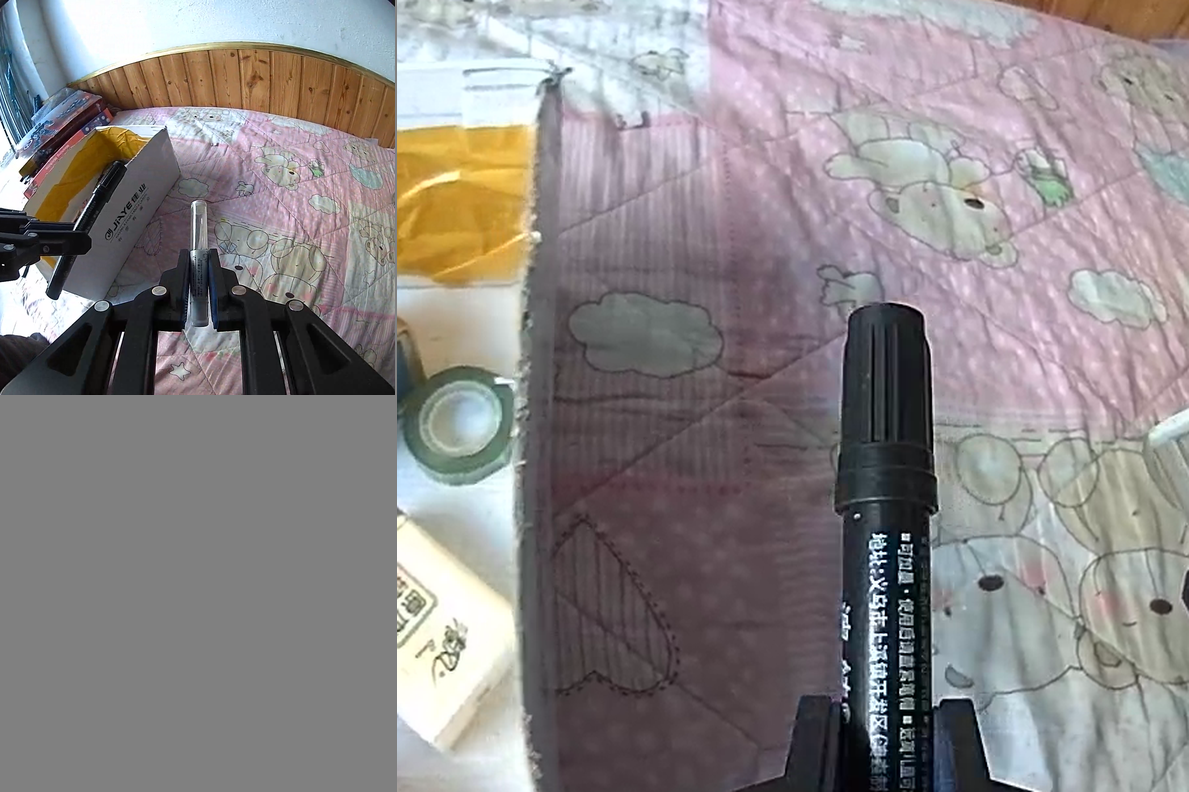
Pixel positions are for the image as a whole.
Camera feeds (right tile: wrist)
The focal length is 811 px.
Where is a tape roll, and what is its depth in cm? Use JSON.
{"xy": [456, 424], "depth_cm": 28.0}
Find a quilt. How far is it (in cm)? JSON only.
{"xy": [758, 168], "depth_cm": 38.6}
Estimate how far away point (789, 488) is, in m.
0.322
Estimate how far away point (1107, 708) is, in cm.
32.2
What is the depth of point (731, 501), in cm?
31.2
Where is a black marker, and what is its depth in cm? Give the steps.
Pixel: (882, 509)
Opposite edges: (842, 719), (934, 719)
Size in the image = 934 − 842 = 92 px
True size ≈ 1.3 cm
Distance = focal length × true size ÷ size in the image = 811 × 1.3 ÷ 92 = 11.5 cm
